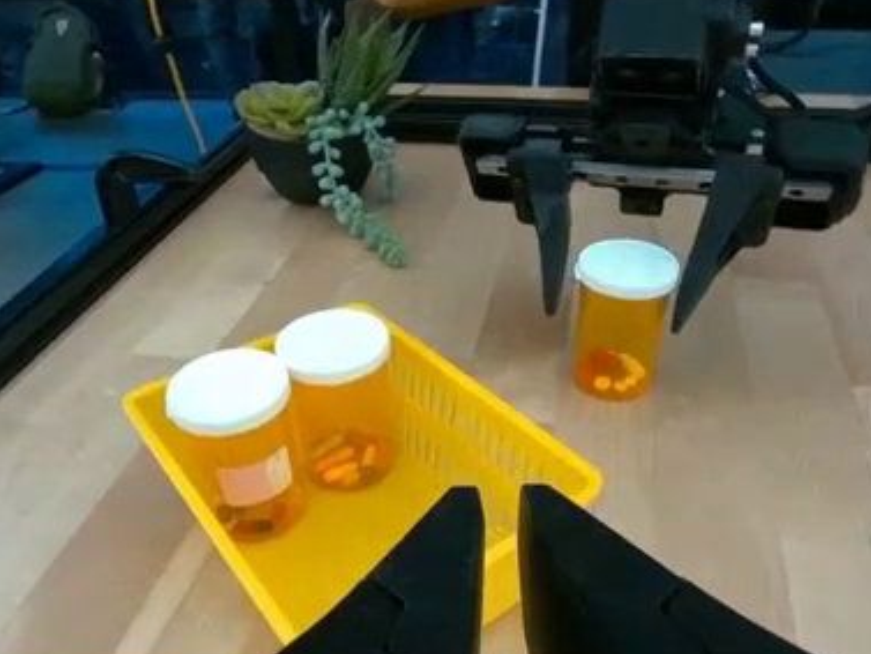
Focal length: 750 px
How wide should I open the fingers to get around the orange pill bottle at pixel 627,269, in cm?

3.9 cm

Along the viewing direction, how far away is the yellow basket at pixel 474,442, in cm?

29.6 cm

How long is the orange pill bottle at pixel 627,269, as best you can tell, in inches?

3.0 in

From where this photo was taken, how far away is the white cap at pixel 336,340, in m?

0.295 m

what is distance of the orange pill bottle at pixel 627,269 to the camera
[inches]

13.3 in

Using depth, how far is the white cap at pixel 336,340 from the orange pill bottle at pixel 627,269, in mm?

139 mm

